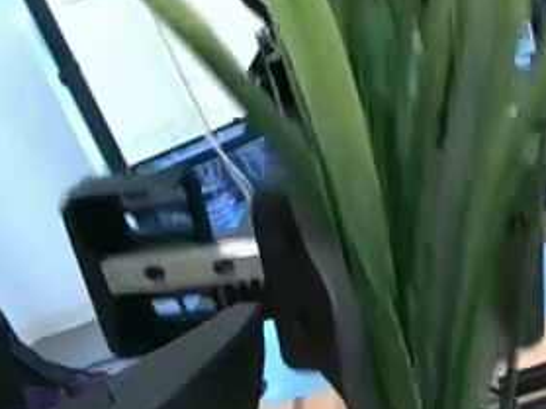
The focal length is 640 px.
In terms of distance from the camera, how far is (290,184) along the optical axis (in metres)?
0.152

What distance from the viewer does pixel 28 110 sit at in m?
3.055

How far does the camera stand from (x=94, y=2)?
2.824 metres

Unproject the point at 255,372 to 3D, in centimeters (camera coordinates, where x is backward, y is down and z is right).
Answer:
(-9.9, 2.6, -0.2)

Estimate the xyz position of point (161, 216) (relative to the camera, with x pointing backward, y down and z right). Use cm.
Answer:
(-19.2, 0.4, -3.1)

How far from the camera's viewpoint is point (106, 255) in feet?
0.626

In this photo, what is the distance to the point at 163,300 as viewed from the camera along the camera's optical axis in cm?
20.2

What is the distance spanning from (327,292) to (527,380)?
23.29 inches

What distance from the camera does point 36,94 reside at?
305.0 centimetres

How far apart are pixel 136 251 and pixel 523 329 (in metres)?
0.110

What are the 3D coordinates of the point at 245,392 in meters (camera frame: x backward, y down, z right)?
(-0.095, 0.028, -0.004)

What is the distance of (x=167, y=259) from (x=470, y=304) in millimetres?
96

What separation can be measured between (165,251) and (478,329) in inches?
3.87

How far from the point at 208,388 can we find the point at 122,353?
0.128 m

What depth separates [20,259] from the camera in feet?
10.409

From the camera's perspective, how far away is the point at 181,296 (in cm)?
19.6

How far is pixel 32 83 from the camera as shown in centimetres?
304.3
